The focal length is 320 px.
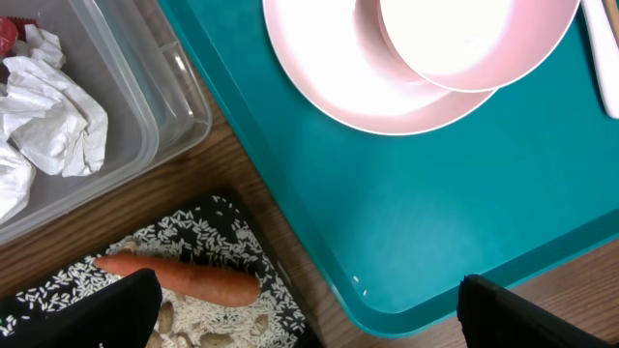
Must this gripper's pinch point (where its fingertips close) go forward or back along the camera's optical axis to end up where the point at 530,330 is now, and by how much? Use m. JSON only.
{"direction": "back", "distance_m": 0.029}

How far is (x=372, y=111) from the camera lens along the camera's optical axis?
0.769 feet

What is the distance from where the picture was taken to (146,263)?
249 mm

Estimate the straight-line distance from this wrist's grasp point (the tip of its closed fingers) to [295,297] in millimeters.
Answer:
200

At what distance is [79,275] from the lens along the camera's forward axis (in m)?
0.27

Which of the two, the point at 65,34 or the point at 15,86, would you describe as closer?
the point at 15,86

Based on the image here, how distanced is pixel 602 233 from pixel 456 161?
14.1 cm

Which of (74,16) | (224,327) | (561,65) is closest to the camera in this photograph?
(74,16)

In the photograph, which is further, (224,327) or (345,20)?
(224,327)

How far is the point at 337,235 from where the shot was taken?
0.878 feet

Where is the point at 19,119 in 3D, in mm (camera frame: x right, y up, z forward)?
(-175, 33, 188)

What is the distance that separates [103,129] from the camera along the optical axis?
0.21 m

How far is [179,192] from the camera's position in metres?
0.26

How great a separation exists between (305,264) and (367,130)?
0.13m

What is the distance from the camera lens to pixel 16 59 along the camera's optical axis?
0.599 feet

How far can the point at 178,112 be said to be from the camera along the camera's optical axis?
232 mm

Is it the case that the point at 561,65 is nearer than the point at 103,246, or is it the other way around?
the point at 561,65

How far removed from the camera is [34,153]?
217 millimetres

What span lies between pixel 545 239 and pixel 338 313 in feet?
0.64

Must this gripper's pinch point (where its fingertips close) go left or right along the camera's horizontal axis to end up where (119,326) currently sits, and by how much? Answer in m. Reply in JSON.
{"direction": "left", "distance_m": 0.046}

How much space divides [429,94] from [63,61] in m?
0.26

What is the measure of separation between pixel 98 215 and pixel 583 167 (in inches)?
15.95

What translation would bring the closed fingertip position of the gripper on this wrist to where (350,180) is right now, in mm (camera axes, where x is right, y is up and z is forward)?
(33, 29, 161)

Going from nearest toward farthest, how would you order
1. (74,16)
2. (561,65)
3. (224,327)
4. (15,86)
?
(15,86) → (74,16) → (561,65) → (224,327)

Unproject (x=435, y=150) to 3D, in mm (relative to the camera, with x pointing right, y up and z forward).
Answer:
(100, 20, 252)

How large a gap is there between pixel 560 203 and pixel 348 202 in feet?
0.60

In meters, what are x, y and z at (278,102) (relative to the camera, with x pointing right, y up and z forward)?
(-0.025, 0.054, 0.239)
